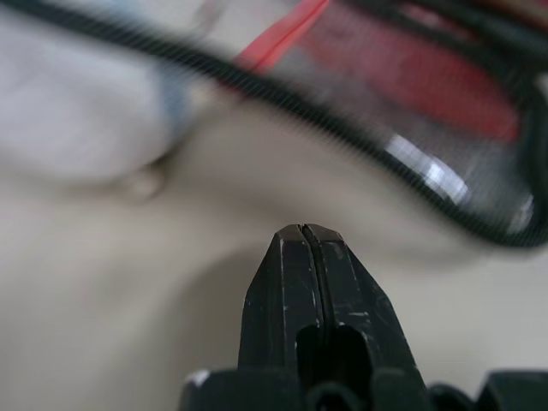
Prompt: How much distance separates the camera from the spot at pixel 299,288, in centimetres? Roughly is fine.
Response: ~6 centimetres

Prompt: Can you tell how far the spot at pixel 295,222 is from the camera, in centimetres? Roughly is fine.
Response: ~10 centimetres

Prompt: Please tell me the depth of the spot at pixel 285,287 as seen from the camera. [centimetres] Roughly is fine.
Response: ~6 centimetres

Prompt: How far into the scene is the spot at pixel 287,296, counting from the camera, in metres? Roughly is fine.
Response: ~0.06 metres

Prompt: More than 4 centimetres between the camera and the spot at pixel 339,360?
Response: Yep

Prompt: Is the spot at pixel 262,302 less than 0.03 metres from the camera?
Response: Nope

